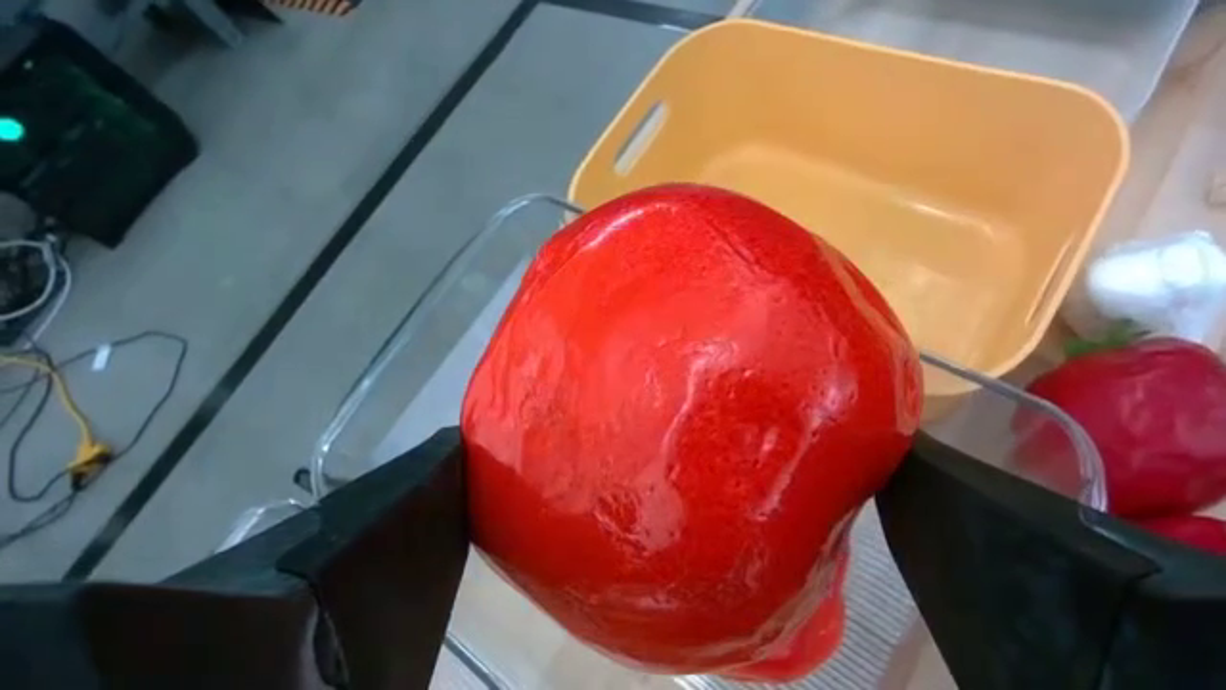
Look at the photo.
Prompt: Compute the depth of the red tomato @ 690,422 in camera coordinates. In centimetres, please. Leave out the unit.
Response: 8.2

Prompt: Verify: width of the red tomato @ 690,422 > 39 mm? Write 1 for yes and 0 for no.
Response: 1

